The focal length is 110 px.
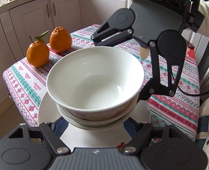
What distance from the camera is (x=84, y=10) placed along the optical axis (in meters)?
1.073

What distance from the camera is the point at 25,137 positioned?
63 millimetres

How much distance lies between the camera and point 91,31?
0.543 meters

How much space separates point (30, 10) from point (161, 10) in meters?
0.996

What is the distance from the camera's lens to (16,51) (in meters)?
0.717

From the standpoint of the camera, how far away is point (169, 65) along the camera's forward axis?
0.129 metres

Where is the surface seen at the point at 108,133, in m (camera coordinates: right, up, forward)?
(0.007, -0.076, 0.169)

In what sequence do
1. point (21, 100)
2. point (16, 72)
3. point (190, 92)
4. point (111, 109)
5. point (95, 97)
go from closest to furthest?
1. point (111, 109)
2. point (95, 97)
3. point (21, 100)
4. point (190, 92)
5. point (16, 72)

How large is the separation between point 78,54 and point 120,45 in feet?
1.019

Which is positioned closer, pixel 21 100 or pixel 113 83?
pixel 113 83

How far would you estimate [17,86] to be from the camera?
0.264 meters

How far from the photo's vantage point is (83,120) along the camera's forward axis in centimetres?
10.3

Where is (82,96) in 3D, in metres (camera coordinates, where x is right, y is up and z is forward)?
(-0.030, -0.016, 0.153)

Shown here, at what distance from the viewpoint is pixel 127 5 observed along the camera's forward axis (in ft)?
2.633

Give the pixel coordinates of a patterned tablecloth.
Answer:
(25, 84)

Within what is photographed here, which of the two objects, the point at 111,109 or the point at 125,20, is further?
the point at 125,20

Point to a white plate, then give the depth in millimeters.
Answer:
[44,109], 175 millimeters

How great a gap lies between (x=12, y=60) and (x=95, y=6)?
0.940 meters

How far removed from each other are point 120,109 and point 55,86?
0.077 meters
